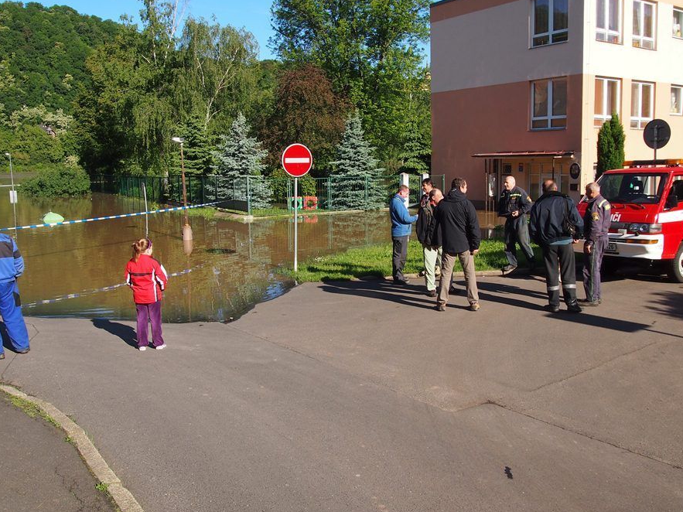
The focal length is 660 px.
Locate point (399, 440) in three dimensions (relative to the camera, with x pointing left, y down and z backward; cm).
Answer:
(-48, 152, -540)

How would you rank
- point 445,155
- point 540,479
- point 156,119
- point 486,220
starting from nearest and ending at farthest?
1. point 540,479
2. point 486,220
3. point 445,155
4. point 156,119

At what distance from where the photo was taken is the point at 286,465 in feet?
16.3

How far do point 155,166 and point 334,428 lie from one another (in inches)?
1571

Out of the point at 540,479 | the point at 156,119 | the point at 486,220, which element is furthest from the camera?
the point at 156,119

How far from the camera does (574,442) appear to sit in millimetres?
5354

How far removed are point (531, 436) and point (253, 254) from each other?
12.6 m

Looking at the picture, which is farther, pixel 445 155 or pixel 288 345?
pixel 445 155

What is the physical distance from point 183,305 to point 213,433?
613 centimetres

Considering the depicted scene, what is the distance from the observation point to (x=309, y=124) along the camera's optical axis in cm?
3135

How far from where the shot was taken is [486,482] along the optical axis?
4650 millimetres

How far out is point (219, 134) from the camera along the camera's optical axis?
3980 cm

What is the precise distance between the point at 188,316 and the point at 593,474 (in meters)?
7.24

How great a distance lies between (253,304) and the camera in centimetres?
1121

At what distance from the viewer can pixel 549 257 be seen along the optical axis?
9648 millimetres

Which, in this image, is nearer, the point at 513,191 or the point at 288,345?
the point at 288,345

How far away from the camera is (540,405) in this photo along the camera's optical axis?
615 cm

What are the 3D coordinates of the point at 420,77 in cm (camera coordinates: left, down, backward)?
(-535, -1208, -4423)

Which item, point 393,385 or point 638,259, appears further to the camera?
point 638,259

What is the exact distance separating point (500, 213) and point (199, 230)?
1317cm

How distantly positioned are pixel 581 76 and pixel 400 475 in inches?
964

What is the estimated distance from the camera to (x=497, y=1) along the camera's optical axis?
94.5ft

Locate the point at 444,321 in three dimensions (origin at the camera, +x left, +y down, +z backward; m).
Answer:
(-1.47, 0.93, -9.32)
